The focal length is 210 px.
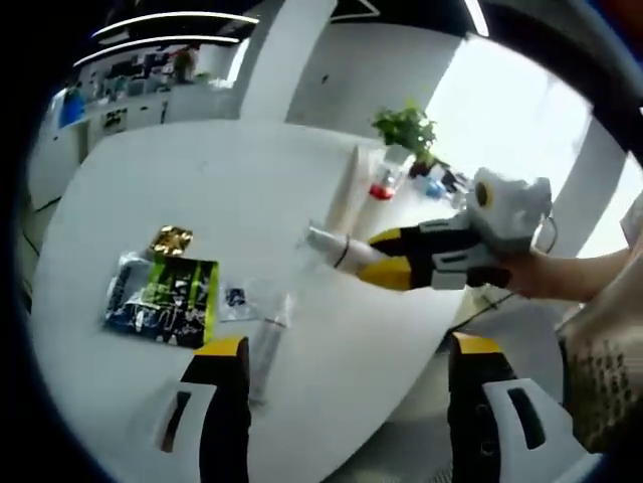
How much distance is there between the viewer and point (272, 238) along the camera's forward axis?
1.047ft

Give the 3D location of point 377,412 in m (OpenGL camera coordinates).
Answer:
(0.038, -0.175, -0.176)

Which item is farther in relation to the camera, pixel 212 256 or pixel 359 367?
pixel 212 256

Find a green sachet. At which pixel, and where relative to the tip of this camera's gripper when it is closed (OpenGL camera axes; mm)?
(166, 299), offset (-195, -8, -50)

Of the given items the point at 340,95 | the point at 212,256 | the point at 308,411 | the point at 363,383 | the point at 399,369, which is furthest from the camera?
the point at 340,95

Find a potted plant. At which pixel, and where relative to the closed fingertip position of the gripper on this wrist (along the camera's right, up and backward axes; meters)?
[407, 129], offset (0.313, 0.608, -0.738)

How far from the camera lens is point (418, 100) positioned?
1.963 metres

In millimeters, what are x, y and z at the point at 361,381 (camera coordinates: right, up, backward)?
(22, -147, -201)

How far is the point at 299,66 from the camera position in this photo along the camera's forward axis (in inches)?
76.74

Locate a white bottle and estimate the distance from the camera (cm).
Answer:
(327, 245), 18.8 cm

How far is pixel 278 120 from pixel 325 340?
299.9 centimetres

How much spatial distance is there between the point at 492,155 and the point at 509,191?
2.263 meters

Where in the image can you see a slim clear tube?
[268,342]

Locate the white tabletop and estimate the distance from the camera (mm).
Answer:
(201,191), 337 mm

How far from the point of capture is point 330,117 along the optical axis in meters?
2.632

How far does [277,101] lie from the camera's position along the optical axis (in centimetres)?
219.3

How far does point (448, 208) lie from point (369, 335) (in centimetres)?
81.0

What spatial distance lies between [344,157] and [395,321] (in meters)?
0.715

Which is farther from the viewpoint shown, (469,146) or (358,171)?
(469,146)

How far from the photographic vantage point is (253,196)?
0.384 meters

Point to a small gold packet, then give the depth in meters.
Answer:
[171, 240], 0.231 meters

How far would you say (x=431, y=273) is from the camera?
0.172 m

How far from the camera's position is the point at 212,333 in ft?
0.586
